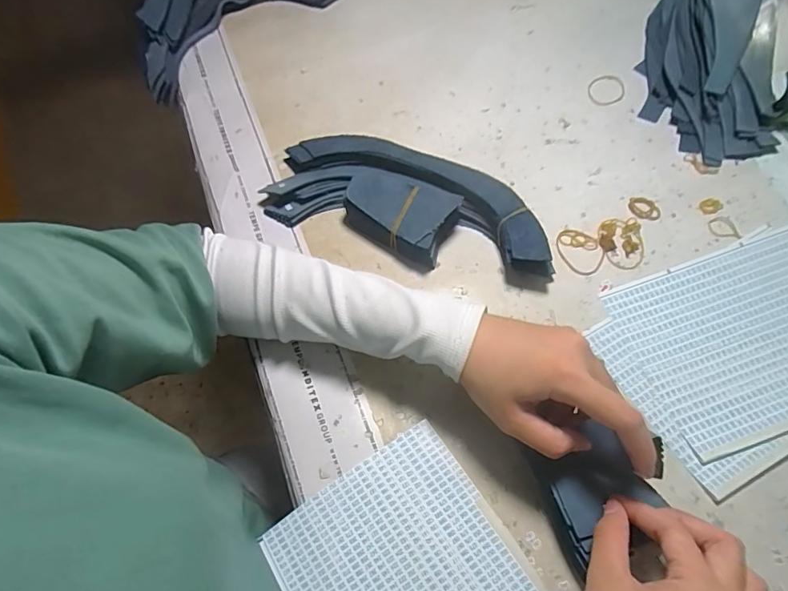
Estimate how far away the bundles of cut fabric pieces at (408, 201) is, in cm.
41.4
